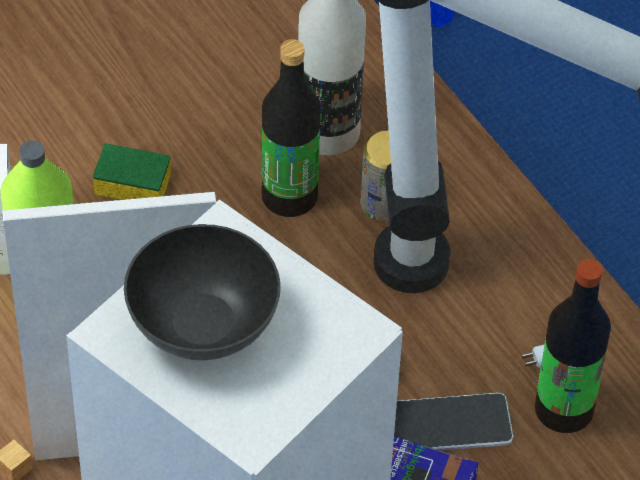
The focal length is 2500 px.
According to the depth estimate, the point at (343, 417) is 8.7 ft from the camera.
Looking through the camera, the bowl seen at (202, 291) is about 8.8 ft away.
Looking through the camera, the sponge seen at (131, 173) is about 11.0 ft away.
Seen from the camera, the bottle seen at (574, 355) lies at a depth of 9.9 ft.
